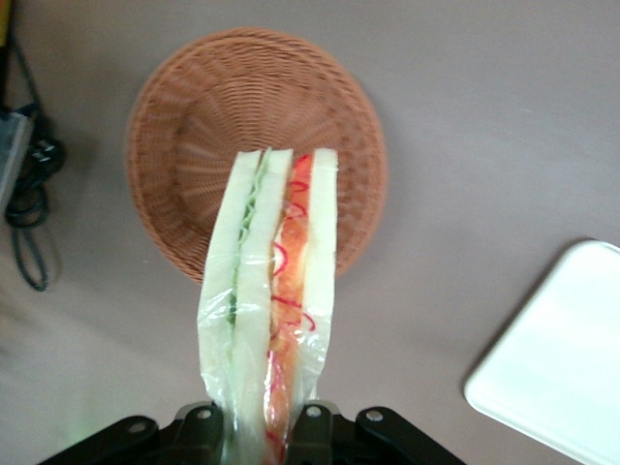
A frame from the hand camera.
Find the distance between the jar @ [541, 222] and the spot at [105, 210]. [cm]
can't see any jar
Tell me the distance between the camera and the tray @ [557, 363]. [cm]
47
What distance separates the spot at [476, 376] from the camera (cm)?
49
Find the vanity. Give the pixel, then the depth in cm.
no vanity in this image
